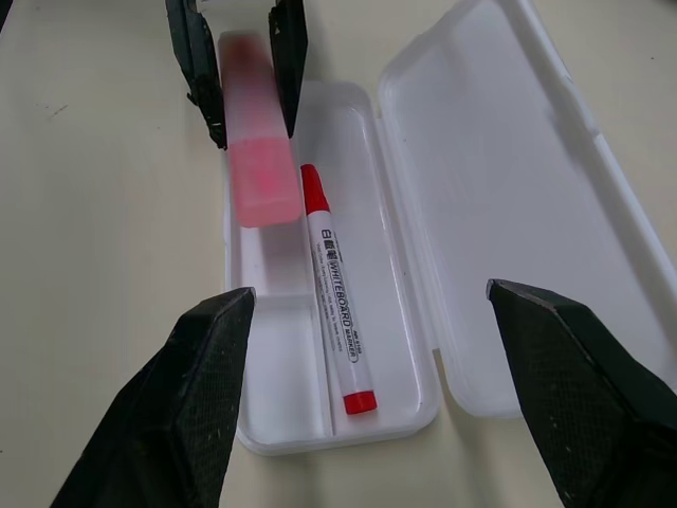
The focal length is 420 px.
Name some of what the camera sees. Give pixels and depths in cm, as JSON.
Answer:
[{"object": "pink highlighter", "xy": [254, 158], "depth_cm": 17.8}]

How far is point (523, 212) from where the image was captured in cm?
16.8

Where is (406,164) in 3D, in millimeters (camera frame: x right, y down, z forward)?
(39, -48, 224)

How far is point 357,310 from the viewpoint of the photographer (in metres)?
0.20

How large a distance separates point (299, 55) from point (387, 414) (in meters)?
0.16

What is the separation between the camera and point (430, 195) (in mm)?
209

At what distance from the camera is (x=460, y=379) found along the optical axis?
0.17 metres

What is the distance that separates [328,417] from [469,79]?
0.17 metres

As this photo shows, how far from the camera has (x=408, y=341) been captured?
0.19 metres

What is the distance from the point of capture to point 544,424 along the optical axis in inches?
3.08

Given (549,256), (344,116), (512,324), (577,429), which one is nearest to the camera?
(577,429)

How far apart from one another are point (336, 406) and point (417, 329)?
51mm

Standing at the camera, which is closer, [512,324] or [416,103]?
[512,324]

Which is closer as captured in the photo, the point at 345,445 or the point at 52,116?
the point at 345,445

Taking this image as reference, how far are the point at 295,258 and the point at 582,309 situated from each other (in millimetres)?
145

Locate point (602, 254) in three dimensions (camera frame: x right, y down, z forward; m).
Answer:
(0.093, 0.000, 0.143)

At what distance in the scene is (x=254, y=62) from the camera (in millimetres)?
197

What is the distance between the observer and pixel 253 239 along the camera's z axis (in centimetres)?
20.7
